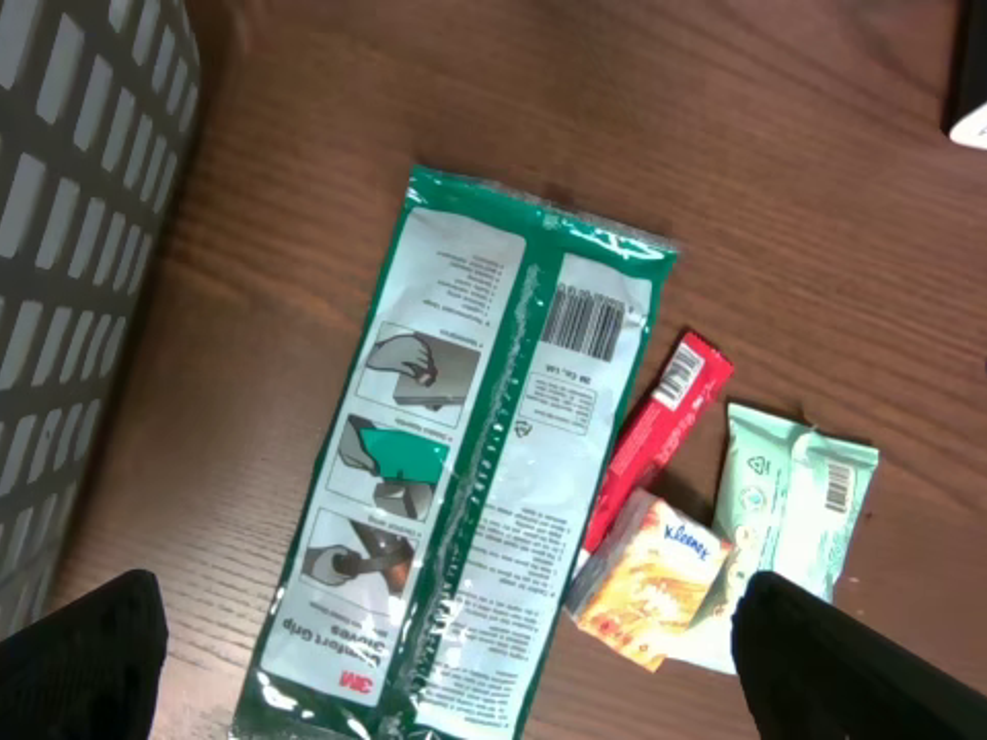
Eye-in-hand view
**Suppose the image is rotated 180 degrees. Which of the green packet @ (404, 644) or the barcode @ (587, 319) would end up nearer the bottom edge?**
The barcode

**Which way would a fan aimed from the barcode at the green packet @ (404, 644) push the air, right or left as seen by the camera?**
Left

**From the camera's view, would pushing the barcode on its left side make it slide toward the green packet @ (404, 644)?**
No

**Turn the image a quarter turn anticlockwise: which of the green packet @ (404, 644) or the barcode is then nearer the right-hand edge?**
The green packet

